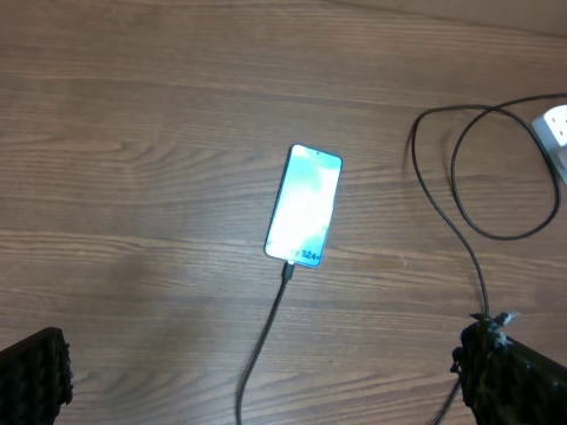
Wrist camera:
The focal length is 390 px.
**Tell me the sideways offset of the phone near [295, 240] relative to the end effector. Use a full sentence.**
With respect to the gripper tips, the lateral displacement of the phone is 6 cm right.

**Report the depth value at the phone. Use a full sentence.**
The estimated depth of the phone from the camera is 50 cm.

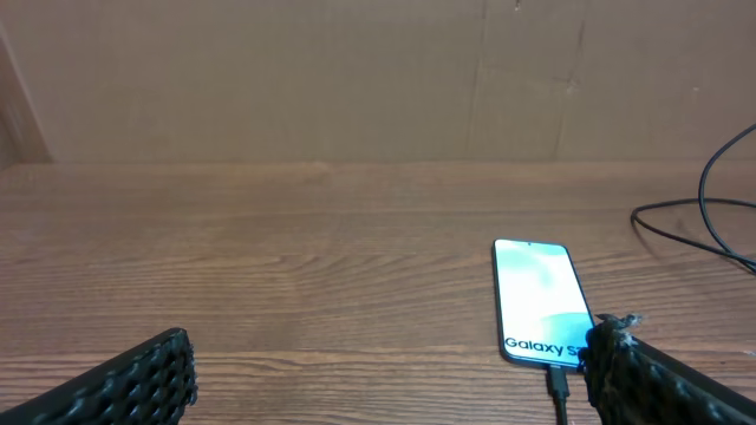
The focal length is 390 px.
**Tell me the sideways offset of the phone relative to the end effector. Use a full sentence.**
With respect to the gripper tips, the lateral displacement of the phone is 14 cm right.

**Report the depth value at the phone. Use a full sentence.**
The estimated depth of the phone from the camera is 33 cm.

